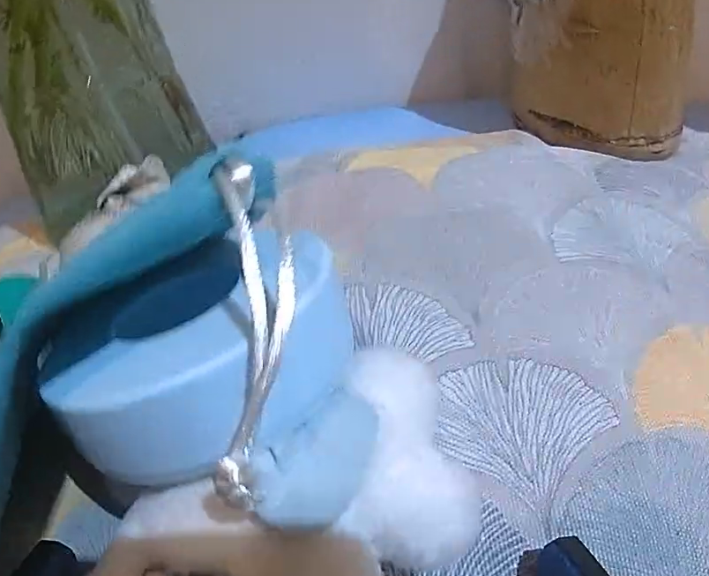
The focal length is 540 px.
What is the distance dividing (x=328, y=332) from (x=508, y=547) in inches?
2.38

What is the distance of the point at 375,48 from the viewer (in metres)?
0.27

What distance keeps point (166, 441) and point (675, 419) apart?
0.400 ft

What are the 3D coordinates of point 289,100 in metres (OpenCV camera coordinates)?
(-0.033, -0.105, 0.287)

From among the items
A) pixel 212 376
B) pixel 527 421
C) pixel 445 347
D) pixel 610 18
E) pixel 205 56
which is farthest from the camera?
pixel 205 56

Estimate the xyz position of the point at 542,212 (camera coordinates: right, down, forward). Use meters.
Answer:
(0.068, -0.029, 0.188)

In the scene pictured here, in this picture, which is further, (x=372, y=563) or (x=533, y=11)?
(x=533, y=11)

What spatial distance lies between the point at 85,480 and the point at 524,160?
7.78 inches

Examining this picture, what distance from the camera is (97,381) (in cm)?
8.5

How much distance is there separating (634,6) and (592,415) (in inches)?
6.62

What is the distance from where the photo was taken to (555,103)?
0.758ft

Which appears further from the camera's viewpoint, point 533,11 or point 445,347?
point 533,11

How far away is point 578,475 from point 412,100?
0.24 meters

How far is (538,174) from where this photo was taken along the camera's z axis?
0.677 feet

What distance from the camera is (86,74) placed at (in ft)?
0.67

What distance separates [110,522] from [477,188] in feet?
0.55

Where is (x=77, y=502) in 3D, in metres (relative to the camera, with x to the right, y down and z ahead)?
(-0.073, 0.054, 0.121)

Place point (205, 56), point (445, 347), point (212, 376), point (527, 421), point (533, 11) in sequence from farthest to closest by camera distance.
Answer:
point (205, 56), point (533, 11), point (445, 347), point (527, 421), point (212, 376)

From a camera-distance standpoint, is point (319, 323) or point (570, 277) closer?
point (319, 323)

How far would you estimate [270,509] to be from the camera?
7.9 cm

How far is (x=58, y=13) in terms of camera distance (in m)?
0.19

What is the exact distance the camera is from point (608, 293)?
15.6 cm

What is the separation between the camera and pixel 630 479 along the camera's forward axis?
0.11 m
